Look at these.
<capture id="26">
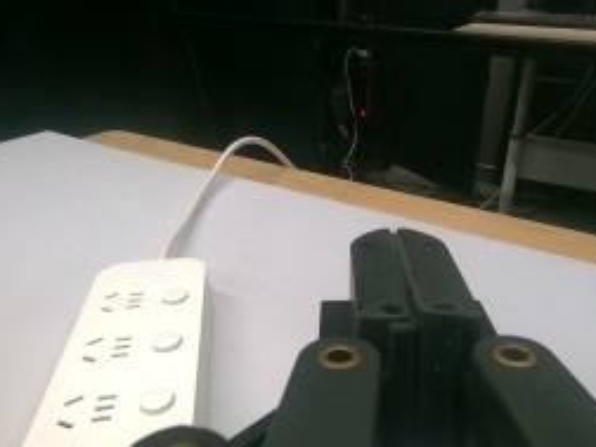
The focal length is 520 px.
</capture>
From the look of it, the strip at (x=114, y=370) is 25.7 centimeters from the camera.
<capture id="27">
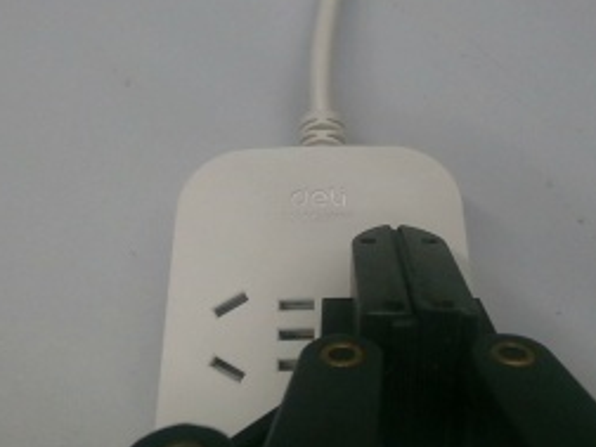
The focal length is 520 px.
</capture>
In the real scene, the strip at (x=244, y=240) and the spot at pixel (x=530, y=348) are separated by 7.1 centimeters, point to point.
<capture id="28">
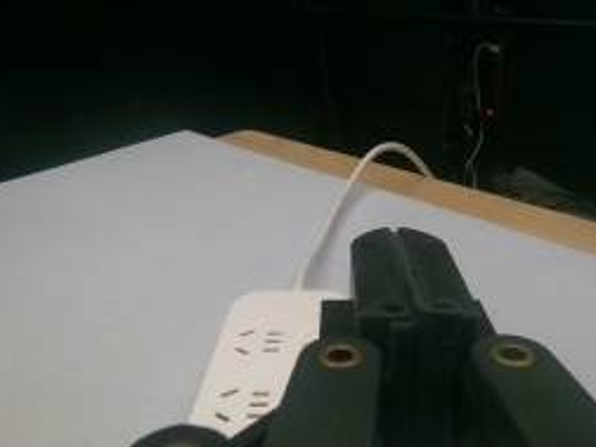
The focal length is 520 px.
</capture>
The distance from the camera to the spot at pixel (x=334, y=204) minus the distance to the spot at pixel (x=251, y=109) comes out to -116.6 centimeters.
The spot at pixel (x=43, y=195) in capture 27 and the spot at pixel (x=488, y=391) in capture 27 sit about 14.7 centimeters from each other.
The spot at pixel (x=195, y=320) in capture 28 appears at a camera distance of 33.4 centimeters.
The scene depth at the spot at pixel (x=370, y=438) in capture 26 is 5.6 centimeters.
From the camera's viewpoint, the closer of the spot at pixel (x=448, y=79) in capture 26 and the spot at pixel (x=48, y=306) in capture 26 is the spot at pixel (x=48, y=306) in capture 26.
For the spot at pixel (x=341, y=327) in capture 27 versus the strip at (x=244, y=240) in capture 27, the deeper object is the strip at (x=244, y=240) in capture 27.
